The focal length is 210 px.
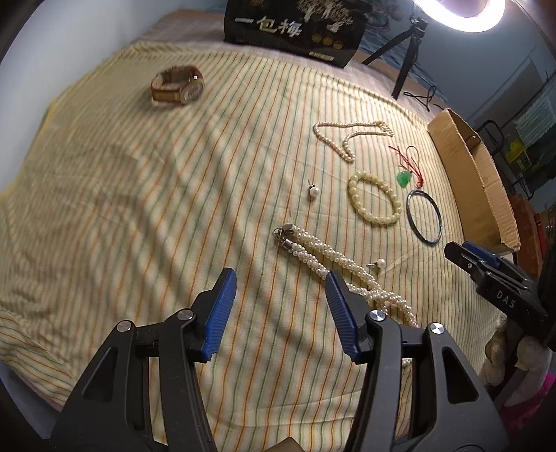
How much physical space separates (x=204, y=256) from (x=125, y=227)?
66 mm

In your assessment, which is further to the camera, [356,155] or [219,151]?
[356,155]

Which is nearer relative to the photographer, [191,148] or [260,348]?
[260,348]

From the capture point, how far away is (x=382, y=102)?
11.43 inches

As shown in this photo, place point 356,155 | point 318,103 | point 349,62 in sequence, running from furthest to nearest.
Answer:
point 349,62 > point 318,103 > point 356,155

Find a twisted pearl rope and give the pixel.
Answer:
(341, 259)

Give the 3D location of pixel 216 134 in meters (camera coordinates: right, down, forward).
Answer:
(-0.056, -0.077, 0.179)

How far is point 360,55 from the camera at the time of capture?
395 mm

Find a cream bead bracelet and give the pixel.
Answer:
(374, 203)

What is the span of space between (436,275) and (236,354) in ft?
0.713

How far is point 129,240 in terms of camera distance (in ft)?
0.422

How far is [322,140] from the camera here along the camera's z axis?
212 mm

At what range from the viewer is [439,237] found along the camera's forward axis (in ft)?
0.683

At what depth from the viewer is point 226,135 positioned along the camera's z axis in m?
0.183

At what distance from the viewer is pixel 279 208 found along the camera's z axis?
0.169 metres

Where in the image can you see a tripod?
[406, 52]

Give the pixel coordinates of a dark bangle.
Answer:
[424,218]

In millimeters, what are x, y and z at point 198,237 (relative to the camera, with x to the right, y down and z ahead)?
(-56, 13, 145)

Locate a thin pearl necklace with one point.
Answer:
[347,137]

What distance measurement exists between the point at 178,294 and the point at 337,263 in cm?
12.2

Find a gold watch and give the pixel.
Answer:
[177, 85]

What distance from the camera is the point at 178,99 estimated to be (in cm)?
17.5
